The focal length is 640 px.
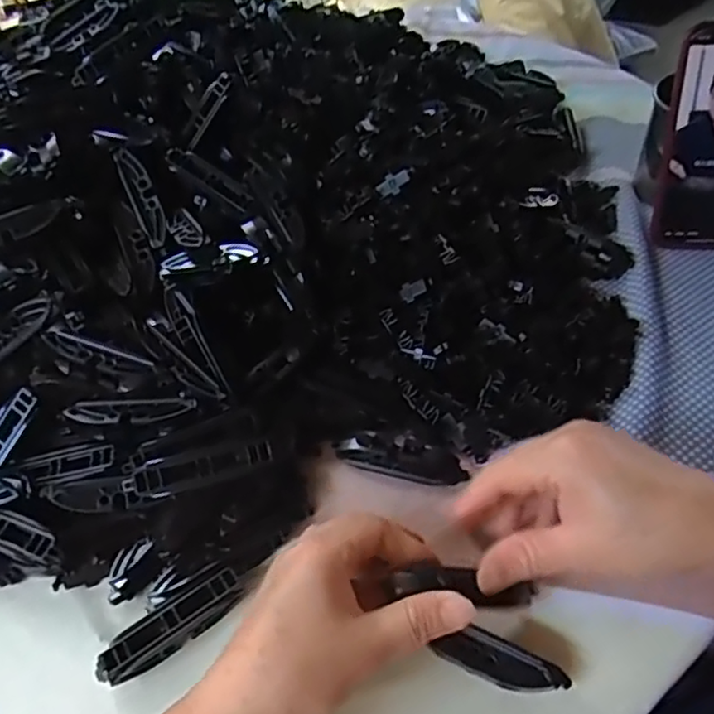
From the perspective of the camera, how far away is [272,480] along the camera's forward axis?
37.9 centimetres

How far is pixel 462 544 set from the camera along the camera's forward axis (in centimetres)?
35.5

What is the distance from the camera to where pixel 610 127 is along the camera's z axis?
2.104 feet

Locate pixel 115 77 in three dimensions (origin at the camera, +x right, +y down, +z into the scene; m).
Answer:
(-0.184, -0.213, 0.489)

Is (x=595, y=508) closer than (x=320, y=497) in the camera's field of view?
Yes

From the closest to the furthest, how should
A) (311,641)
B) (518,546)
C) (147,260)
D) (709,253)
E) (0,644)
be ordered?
(311,641), (518,546), (0,644), (147,260), (709,253)

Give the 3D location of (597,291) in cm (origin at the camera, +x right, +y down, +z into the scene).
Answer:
(18.4, -5.0, 49.0)

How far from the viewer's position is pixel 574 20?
219.8 centimetres

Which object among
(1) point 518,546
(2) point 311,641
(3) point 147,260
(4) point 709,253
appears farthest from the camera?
(4) point 709,253

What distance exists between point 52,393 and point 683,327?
16.30 inches

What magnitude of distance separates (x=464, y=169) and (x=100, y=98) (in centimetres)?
28.3

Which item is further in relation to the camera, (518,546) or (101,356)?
(101,356)

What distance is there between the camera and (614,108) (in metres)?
0.69

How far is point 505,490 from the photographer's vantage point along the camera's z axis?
1.010 feet

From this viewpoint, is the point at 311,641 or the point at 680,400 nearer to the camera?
the point at 311,641

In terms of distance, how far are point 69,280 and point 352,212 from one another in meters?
0.19

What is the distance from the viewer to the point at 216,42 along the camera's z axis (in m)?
0.51

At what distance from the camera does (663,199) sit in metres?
0.52

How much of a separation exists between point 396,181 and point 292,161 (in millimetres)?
74

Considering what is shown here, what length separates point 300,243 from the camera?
16.64 inches

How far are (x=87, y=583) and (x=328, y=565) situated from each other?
0.522 ft

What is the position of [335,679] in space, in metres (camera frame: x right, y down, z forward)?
(-0.008, 0.127, 0.253)

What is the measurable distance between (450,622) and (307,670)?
6.5 centimetres
